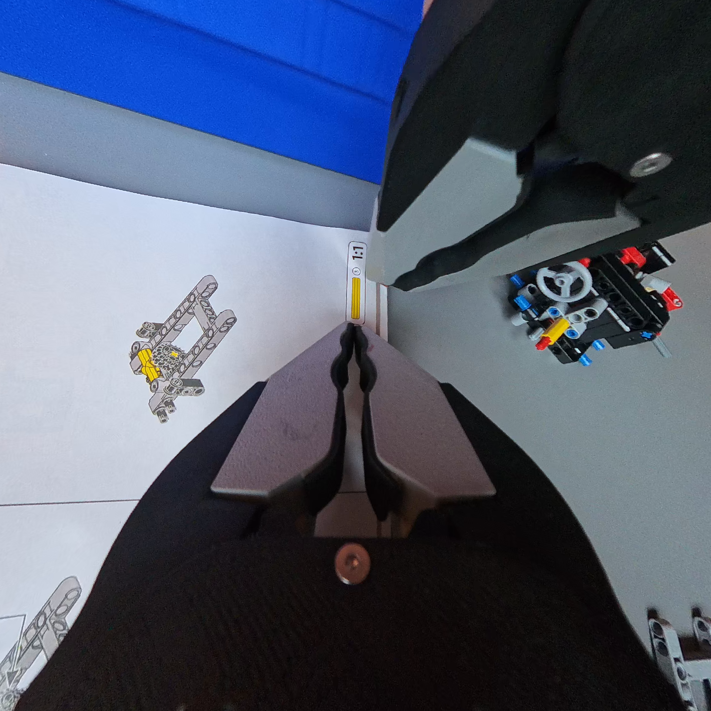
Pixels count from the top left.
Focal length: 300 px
Checking the manual at 96,269 against the surface at 670,390, the farther from the camera turns out to be the surface at 670,390.
The range from the camera to the surface at 488,526 is 59 millimetres.
The surface at 658,580 and the surface at 82,209 differ in depth, and the closer of them is the surface at 82,209.
The z-distance from the camera to the surface at 248,18 is 109 millimetres.
The direct distance between the surface at 658,580 and the manual at 96,269 works out to 330 millimetres.
In camera coordinates, the surface at 661,249 has a depth of 183 millimetres.
distance from the surface at 488,526 to the surface at 670,390 is roughly 240 millimetres
Straight-line distance, the surface at 248,18 to the surface at 701,539: 350 millimetres.
